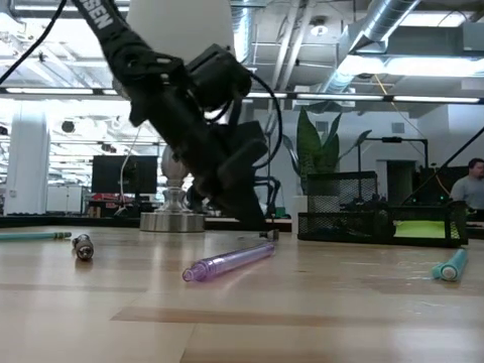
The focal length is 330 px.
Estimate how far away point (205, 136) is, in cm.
39.5
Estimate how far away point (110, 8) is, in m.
0.40
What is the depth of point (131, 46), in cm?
38.4
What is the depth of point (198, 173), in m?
0.40
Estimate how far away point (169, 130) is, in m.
0.39
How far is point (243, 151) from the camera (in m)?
0.34
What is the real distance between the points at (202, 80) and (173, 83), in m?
0.04
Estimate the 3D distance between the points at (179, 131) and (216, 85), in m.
0.07
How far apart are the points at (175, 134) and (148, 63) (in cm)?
8.8
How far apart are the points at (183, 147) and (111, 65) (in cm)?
12.7
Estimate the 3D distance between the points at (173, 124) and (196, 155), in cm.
4.5
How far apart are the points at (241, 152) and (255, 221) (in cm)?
11.2
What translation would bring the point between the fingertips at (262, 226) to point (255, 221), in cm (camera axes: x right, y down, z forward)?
-1.0, -0.8, -1.4
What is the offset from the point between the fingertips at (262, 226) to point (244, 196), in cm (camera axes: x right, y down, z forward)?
-2.4, -4.0, -1.7
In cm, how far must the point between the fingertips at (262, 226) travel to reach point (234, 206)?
5.5
